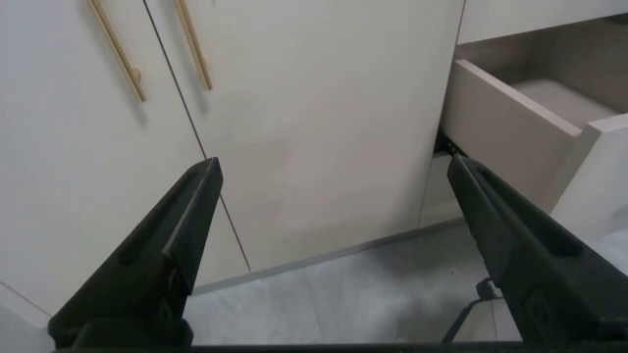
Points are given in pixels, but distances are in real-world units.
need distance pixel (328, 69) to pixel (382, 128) Measured in 3D, the distance from pixel (328, 69) to pixel (382, 128) is 11.6 centimeters.
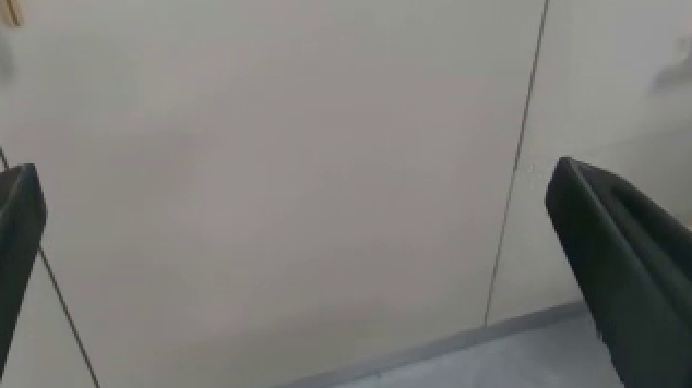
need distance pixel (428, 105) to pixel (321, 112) Measured in 3D, the distance from pixel (428, 105) to pixel (321, 112) is 6.9 centimeters.
